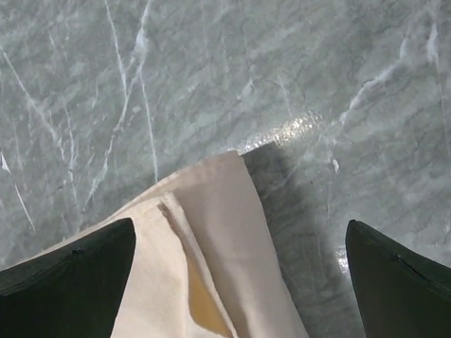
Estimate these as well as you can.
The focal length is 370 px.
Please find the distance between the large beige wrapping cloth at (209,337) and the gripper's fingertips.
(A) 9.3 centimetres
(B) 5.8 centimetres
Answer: A
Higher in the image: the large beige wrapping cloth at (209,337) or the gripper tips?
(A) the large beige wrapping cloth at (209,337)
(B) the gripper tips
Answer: B
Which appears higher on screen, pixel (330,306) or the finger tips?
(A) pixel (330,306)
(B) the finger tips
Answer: B
